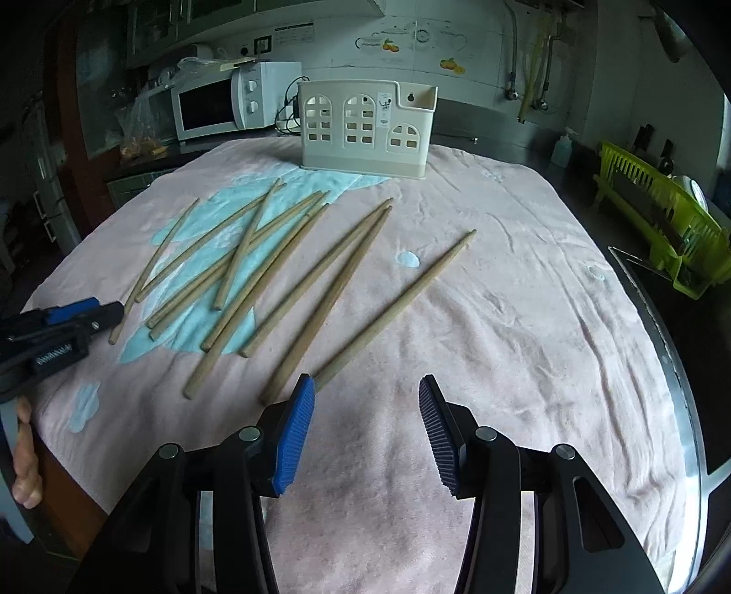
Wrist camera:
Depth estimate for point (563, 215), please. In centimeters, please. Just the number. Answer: 34.8
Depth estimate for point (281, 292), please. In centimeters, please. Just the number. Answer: 20.2
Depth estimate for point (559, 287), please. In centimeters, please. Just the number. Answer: 22.1
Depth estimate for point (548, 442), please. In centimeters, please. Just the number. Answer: 12.4
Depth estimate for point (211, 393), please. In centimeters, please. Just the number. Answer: 14.2
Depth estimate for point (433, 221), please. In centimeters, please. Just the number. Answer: 28.1
